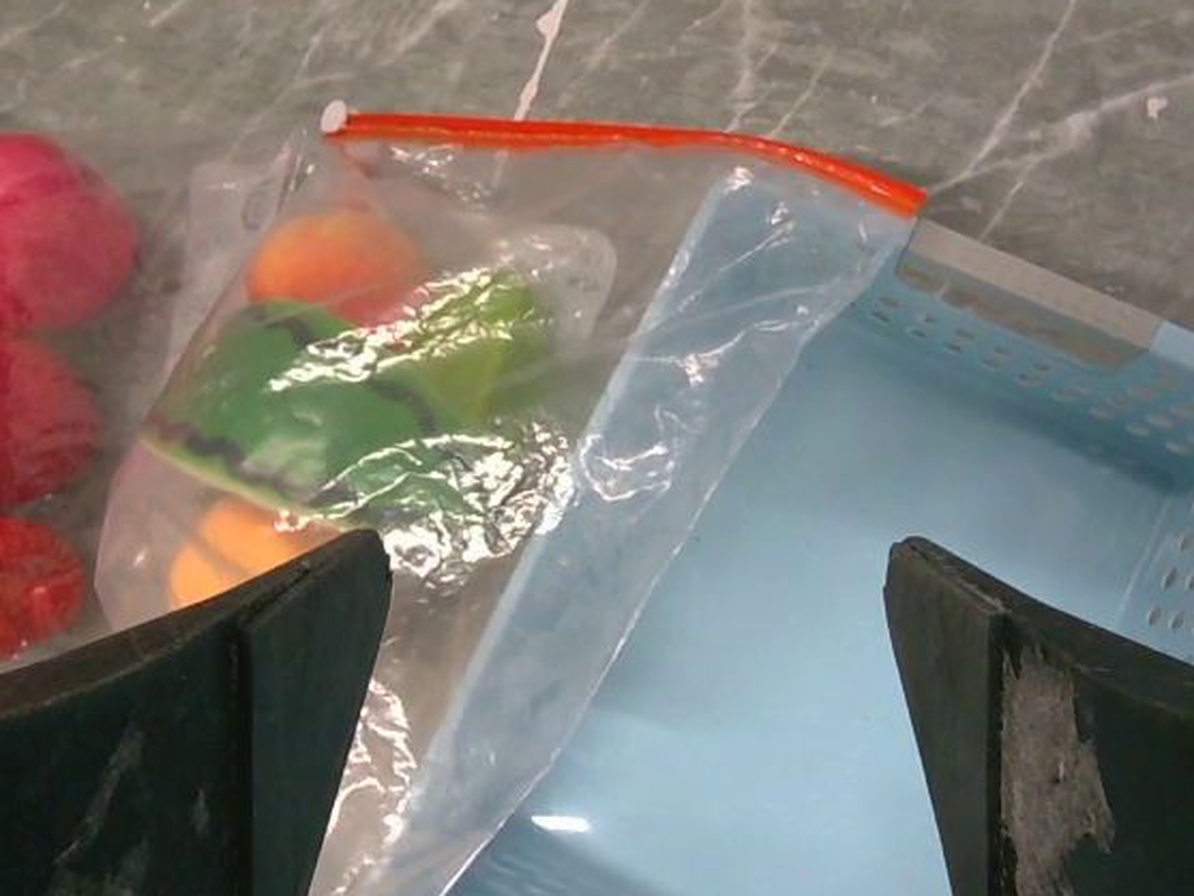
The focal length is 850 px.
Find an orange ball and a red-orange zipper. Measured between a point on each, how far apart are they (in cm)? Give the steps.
Orange ball: pixel (316, 258), depth ≈ 29.8 cm
Red-orange zipper: pixel (901, 198), depth ≈ 27.2 cm
Difference in the image plane ≈ 20.1 cm
Depth difference = 29.8 − 27.2 = 2.6 cm
Total distance = √(difference in the image plane² + depth difference²) = √(20.1² + 2.6²) = 20.3 cm
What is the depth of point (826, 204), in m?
0.269
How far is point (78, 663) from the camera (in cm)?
8.5
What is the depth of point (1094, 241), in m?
0.342
